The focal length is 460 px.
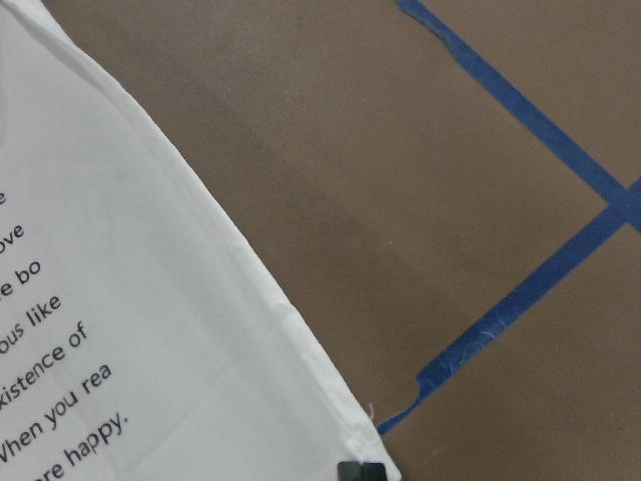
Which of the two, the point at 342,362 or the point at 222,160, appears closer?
the point at 342,362

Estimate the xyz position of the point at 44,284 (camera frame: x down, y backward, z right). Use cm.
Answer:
(2.3, -23.8, -14.3)

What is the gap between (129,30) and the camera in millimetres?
257

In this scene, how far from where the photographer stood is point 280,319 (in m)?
0.206

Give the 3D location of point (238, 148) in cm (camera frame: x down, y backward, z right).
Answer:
(-4.6, -23.4, -4.2)

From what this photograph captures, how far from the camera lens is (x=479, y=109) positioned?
0.218 metres

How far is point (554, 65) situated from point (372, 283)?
132 mm

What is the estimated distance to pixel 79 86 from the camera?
25.5 cm

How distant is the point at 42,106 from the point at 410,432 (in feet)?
0.838

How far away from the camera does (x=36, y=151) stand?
0.253 meters

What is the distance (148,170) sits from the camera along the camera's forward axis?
0.239 metres

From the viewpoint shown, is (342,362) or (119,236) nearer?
(342,362)

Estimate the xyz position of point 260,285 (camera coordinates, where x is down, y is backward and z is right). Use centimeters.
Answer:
(2.1, -21.4, -2.8)

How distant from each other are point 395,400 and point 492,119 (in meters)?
0.135

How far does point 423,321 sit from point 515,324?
0.039 meters

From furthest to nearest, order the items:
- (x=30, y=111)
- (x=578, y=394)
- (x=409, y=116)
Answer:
(x=30, y=111)
(x=409, y=116)
(x=578, y=394)

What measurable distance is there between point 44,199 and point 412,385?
0.691 feet

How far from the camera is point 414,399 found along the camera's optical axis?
0.200m

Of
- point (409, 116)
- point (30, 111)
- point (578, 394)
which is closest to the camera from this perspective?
point (578, 394)

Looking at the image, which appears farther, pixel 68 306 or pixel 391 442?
pixel 68 306

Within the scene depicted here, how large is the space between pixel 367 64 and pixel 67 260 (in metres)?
0.182

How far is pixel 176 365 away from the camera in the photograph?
0.219 meters

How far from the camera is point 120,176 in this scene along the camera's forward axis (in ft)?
0.793
